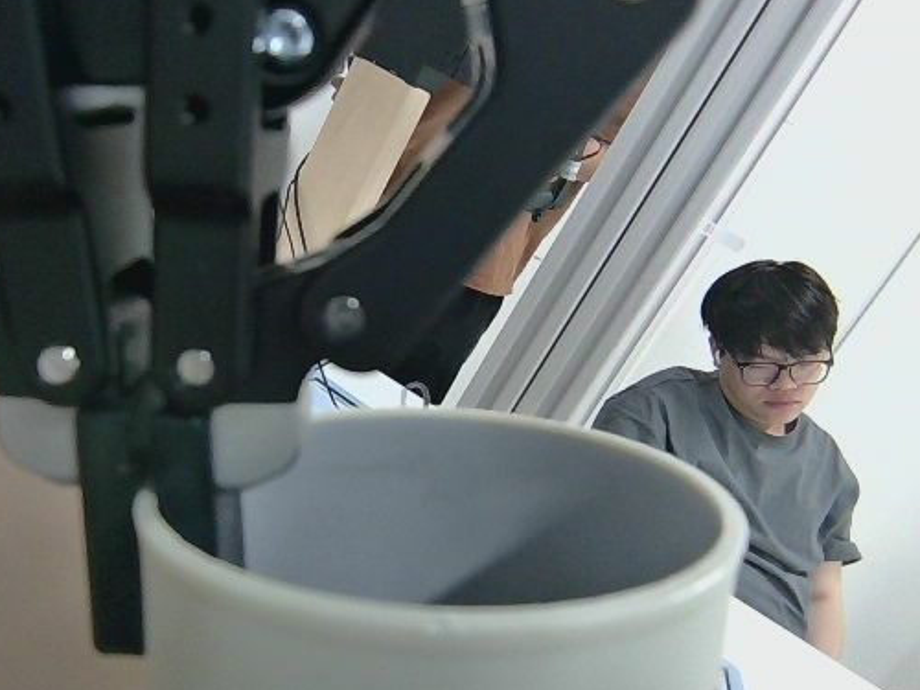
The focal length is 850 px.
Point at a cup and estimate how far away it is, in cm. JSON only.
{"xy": [567, 556], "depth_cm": 15.2}
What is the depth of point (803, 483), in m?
1.461
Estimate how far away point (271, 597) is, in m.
0.086
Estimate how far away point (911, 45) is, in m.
2.025
